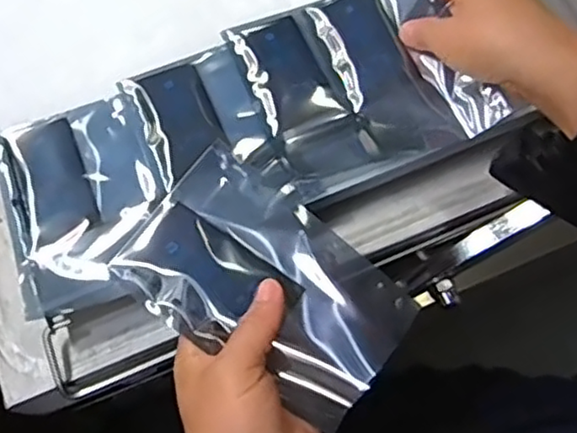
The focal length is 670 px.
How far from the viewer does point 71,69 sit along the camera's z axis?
47.6 centimetres

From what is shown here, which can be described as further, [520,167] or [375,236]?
[375,236]

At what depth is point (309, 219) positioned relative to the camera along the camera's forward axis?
371mm

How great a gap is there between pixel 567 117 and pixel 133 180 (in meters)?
0.268

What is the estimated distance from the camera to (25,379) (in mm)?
432

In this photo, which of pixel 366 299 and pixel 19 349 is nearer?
pixel 366 299

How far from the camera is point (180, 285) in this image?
14.09 inches

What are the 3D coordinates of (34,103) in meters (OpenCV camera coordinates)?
(-0.178, -0.079, 0.466)

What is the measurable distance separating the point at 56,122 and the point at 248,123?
0.133 metres

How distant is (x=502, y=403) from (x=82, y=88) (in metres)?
0.390

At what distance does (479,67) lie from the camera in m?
0.403

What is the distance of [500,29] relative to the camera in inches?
15.16

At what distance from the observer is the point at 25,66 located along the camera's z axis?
47.5cm

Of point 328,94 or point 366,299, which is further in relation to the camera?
point 328,94

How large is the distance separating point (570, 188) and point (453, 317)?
661 mm

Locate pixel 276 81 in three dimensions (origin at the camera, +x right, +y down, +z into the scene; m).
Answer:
(-0.008, -0.095, 0.473)

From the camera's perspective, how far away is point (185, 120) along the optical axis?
0.466m

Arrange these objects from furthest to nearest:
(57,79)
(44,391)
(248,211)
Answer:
(57,79) → (44,391) → (248,211)

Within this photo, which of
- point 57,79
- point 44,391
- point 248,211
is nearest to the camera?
point 248,211

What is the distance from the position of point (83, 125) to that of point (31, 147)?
0.125 ft

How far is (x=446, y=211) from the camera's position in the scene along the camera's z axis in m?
0.467

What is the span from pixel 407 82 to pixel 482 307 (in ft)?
2.059

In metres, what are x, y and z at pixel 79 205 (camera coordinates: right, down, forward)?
(-0.136, -0.007, 0.434)
